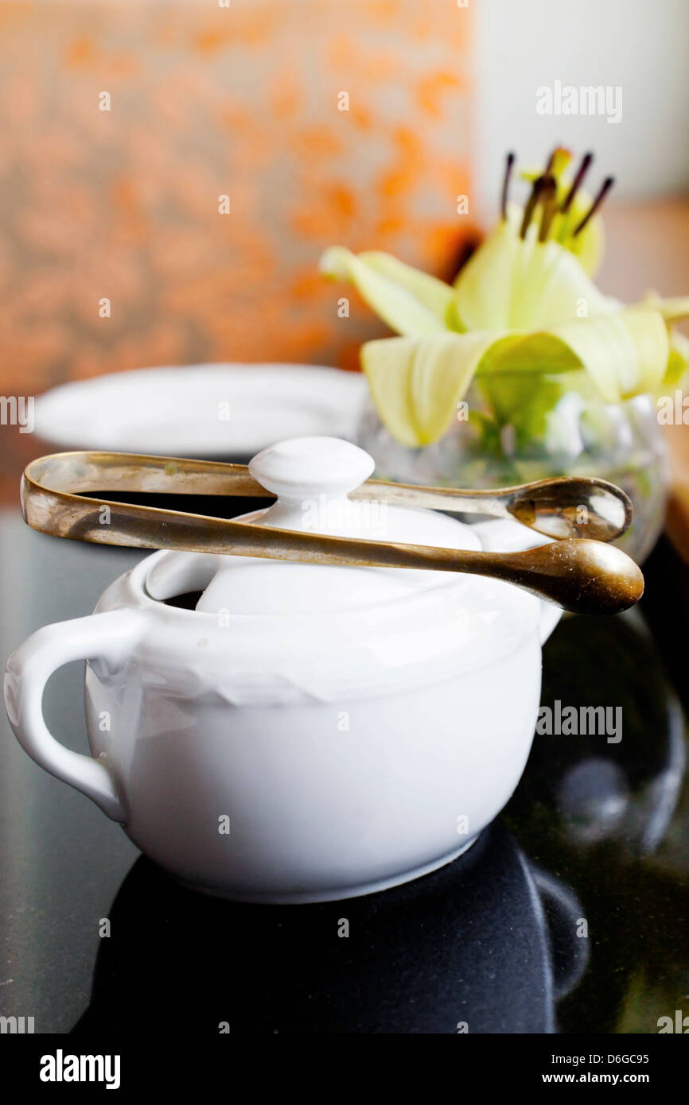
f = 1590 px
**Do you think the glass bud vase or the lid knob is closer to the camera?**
lid knob

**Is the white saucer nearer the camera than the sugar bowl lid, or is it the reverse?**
sugar bowl lid

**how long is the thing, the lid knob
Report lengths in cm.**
2.5

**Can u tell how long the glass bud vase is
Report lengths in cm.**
8.6

